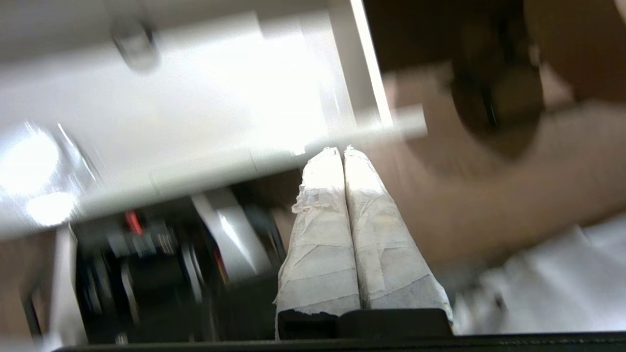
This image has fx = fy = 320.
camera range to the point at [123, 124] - 53.2 centimeters
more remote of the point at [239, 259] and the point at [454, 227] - the point at [454, 227]
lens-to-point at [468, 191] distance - 105.6 centimeters
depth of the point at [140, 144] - 54.3 centimeters
